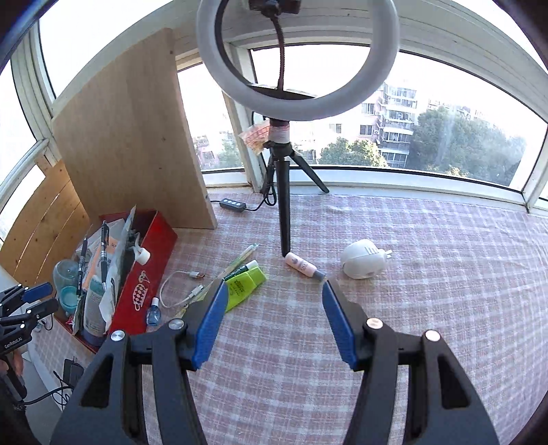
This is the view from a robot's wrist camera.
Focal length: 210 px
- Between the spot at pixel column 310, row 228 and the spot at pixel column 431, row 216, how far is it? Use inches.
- 10.7 inches
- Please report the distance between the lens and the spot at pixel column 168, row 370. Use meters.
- 0.050 meters
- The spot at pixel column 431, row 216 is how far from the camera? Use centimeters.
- 36.1 centimeters
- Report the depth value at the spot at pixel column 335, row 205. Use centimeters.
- 42.1 centimeters
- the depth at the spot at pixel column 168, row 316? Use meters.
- 0.319 meters
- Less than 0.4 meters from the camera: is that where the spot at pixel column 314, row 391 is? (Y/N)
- Y
